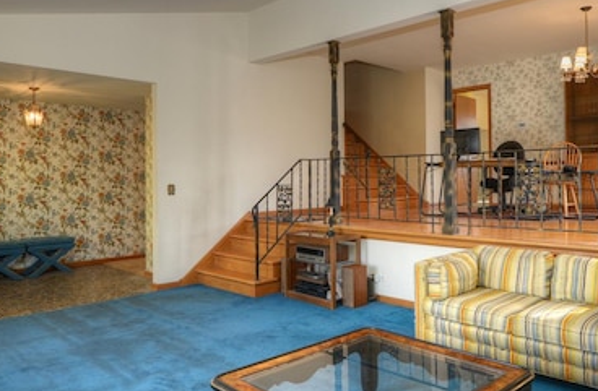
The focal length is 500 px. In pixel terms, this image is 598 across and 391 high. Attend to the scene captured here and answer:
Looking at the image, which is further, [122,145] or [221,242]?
[122,145]

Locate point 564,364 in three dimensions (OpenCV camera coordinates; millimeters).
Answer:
(1686, 1072, 3015)

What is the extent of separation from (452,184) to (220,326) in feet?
8.64

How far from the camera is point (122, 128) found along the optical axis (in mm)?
8721

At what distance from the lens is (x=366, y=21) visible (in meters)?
5.41

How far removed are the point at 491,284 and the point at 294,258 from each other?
105 inches

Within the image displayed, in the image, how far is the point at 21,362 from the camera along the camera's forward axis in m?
4.21

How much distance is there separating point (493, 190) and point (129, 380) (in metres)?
5.62

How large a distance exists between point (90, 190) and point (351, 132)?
15.6 ft

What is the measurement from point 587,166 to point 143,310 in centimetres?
655

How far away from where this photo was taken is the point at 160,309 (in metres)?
5.64

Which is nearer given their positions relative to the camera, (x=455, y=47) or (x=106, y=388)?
(x=106, y=388)

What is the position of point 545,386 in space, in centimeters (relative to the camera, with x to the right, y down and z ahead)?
(162, 126, 314)

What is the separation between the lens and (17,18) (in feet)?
18.5

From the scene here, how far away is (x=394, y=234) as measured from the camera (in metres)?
5.30

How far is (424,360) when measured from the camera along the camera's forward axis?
271 cm

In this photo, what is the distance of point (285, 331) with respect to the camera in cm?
462

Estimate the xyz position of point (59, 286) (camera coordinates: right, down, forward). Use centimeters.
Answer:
(-302, 115, 698)

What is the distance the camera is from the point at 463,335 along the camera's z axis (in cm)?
351

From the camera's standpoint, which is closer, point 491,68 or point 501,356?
point 501,356

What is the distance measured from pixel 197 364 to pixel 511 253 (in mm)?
2555

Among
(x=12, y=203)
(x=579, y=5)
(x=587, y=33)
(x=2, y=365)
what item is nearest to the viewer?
(x=2, y=365)

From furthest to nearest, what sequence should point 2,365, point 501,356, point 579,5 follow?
point 579,5 → point 2,365 → point 501,356
